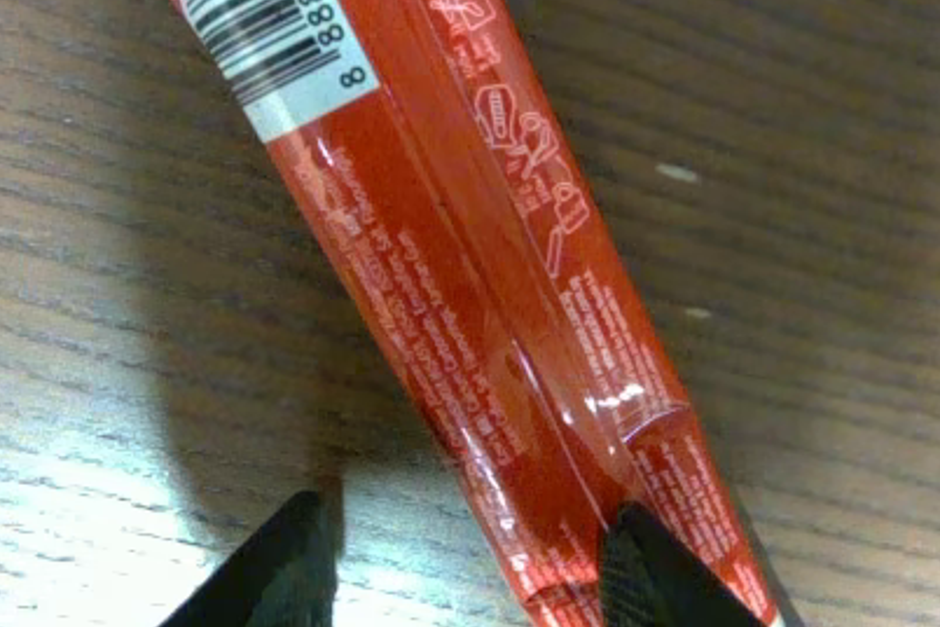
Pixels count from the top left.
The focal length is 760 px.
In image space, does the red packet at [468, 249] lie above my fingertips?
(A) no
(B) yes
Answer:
B
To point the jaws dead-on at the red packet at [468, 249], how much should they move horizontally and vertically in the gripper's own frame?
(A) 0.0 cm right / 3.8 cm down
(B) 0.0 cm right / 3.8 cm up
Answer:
B
